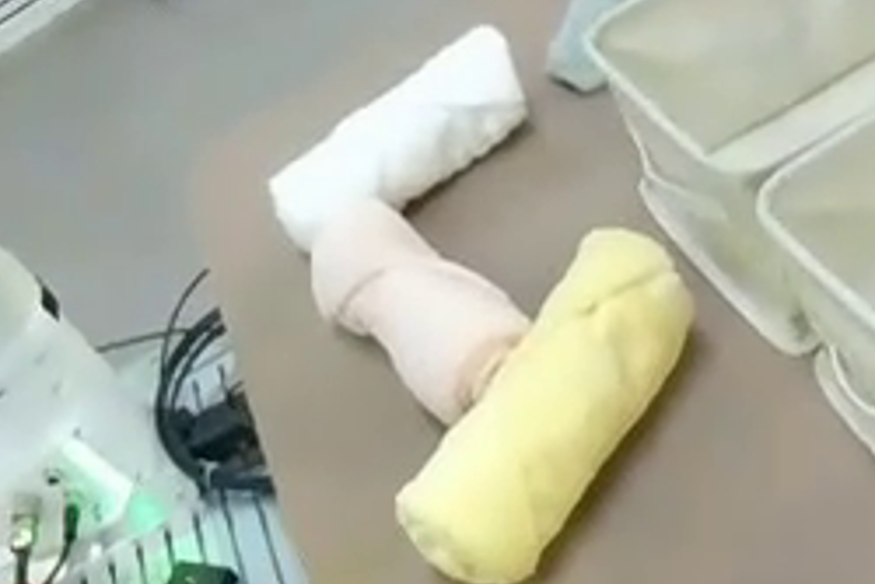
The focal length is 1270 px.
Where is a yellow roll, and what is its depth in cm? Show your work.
Location: (523, 452)
Edge pixels: (439, 569), (666, 259)
Span in the image = sqrt((666 - 439)**2 + (569 - 259)**2) = 384 px
True span ~ 21.7 cm
Distance from the camera = focal length * true span / span in the image = 1270 * 21.7 / 384 = 71.8 cm
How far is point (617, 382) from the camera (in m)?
0.703
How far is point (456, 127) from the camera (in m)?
0.955
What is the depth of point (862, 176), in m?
0.655
